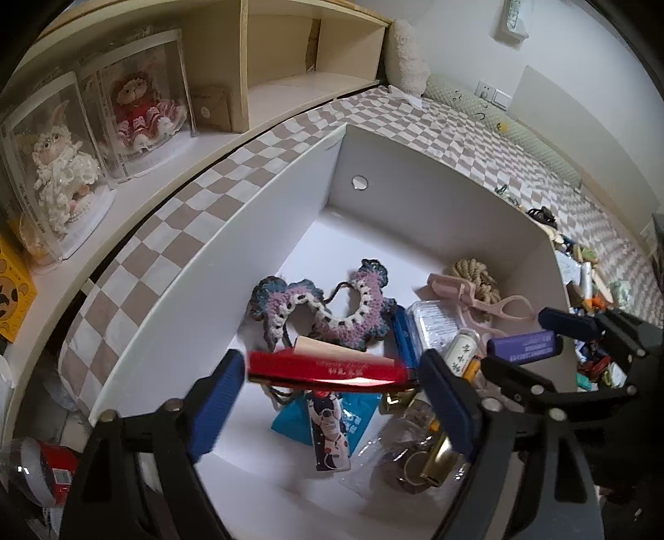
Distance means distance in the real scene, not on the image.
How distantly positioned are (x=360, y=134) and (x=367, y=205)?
0.292 ft

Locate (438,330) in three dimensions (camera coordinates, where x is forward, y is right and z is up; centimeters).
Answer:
(23.4, 10.8, -4.6)

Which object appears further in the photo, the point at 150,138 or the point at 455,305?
the point at 150,138

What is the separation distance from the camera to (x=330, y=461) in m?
0.145

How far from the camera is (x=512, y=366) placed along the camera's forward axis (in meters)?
0.112

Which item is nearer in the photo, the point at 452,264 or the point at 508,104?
the point at 452,264

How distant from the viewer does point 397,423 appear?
0.177 metres

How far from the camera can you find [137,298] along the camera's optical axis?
0.673 feet

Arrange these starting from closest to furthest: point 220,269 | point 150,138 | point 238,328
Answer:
1. point 220,269
2. point 238,328
3. point 150,138

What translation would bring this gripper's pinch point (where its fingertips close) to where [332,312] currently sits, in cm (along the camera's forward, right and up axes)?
(10.5, 0.3, 0.9)

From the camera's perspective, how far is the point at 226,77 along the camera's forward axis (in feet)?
0.882

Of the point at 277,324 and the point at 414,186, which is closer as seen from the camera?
the point at 277,324

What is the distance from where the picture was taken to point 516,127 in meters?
0.731

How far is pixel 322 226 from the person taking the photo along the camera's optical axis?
0.295m

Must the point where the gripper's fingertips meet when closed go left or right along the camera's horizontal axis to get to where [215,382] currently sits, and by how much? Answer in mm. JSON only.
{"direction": "left", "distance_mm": 42}

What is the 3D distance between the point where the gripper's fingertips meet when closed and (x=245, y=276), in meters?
0.084

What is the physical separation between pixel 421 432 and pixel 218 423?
0.531 feet

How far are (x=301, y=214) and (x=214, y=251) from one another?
0.437 feet

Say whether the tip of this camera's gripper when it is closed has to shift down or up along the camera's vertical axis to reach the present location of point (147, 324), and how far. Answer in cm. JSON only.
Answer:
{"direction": "up", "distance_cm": 1.8}

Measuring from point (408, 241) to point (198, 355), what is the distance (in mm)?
261

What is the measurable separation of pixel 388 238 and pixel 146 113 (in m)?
0.419

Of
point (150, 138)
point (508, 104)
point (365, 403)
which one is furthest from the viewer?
point (508, 104)

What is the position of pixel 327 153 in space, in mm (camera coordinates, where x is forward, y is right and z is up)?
(217, -2, 123)

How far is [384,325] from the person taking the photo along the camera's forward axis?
223mm

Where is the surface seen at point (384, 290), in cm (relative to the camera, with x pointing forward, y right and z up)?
(26.2, 5.8, -0.6)

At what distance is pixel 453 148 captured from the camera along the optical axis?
543 millimetres
